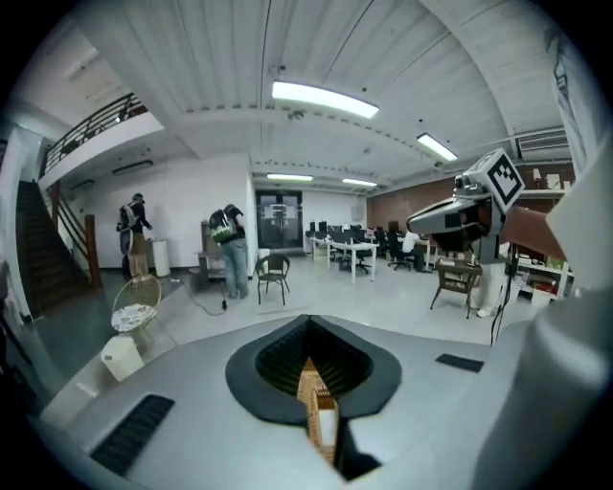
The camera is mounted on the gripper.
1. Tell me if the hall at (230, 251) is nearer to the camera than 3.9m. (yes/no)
yes
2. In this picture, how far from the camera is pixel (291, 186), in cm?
That's 491.8cm.
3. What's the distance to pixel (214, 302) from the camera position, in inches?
77.1in from the camera.
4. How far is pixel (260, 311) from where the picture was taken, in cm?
It's 183.7cm away.
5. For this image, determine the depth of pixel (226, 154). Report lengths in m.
Around 2.615m.
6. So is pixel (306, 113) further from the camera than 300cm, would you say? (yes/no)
no
